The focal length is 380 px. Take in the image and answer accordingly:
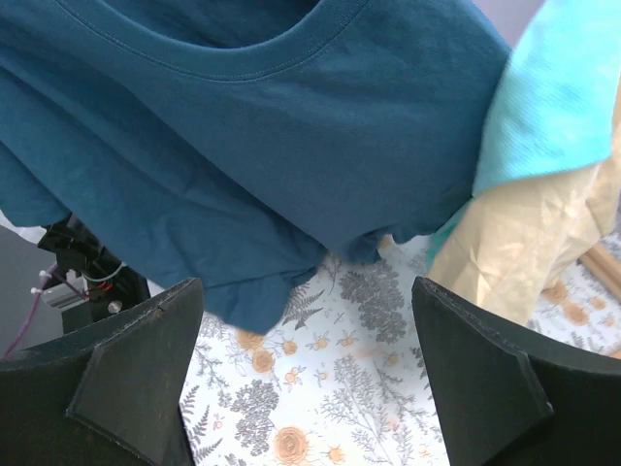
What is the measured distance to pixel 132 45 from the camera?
8.33 inches

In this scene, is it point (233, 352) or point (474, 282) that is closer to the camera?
point (474, 282)

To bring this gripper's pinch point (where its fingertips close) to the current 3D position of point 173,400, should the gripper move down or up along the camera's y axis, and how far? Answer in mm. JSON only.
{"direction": "down", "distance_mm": 31}

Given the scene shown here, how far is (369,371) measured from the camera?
19.21 inches

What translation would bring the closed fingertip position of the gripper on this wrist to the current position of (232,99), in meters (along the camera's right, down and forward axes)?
(-0.048, -0.105, 0.089)

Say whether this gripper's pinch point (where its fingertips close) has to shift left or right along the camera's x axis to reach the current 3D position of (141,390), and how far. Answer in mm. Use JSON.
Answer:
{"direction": "left", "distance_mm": 41}

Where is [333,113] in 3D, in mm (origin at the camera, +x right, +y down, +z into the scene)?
(14, -80, 246)

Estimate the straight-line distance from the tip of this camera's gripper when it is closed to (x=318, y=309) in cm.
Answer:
39.7

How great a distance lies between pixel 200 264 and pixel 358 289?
23.0cm

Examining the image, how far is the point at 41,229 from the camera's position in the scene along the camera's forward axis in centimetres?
46.2

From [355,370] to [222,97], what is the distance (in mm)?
378

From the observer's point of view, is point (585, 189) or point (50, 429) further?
point (585, 189)

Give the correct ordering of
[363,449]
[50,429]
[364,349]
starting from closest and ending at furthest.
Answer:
[50,429], [363,449], [364,349]

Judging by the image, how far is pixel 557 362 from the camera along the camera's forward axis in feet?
0.225

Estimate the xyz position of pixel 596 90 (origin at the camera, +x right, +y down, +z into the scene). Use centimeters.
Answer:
(14.5, -7.4, 19.1)

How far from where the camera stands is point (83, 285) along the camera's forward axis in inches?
22.14

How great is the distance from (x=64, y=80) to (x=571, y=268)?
25.22 inches

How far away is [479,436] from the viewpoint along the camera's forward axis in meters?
0.090

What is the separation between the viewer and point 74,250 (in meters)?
0.483

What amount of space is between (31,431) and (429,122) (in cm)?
25.2

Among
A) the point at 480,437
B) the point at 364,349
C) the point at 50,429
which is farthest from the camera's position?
the point at 364,349

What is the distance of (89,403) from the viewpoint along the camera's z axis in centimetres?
7.4

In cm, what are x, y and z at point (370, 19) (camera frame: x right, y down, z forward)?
(3.2, -11.6, 20.1)

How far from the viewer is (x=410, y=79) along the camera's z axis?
9.01 inches

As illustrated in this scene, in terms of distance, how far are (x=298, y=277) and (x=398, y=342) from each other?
6.31 inches

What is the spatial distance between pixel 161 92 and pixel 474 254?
0.785 feet

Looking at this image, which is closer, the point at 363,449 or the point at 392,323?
the point at 363,449
